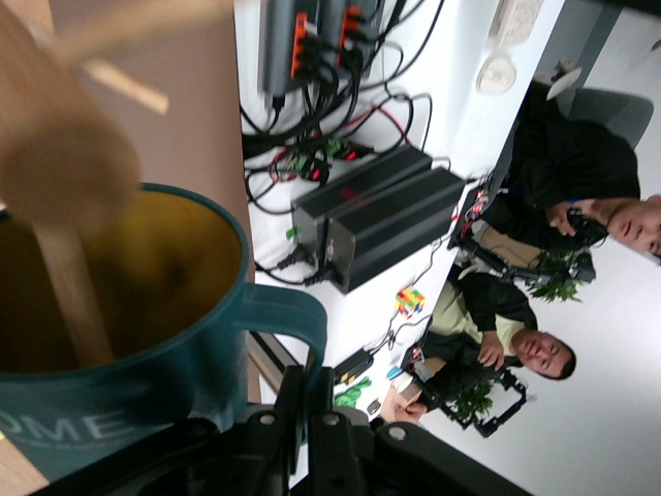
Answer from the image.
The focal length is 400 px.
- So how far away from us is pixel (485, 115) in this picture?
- About 80.8 centimetres
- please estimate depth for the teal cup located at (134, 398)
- About 9.8 centimetres
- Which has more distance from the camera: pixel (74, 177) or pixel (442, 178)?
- Pixel (442, 178)
